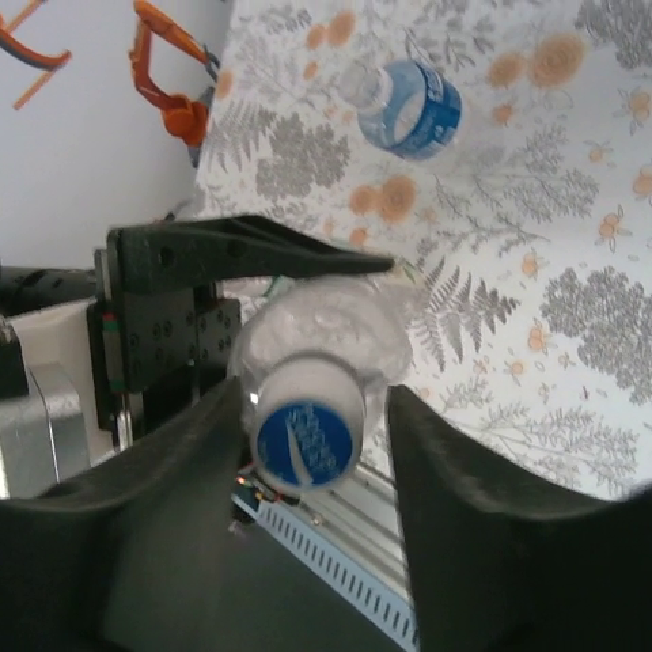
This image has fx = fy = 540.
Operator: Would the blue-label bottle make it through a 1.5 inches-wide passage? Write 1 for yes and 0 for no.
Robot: 0
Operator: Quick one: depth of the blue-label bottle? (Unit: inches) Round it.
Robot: From where the picture was taken, the blue-label bottle is about 14 inches away.
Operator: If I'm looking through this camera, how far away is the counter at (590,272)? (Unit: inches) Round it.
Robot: The distance from the camera to the counter is 15 inches.
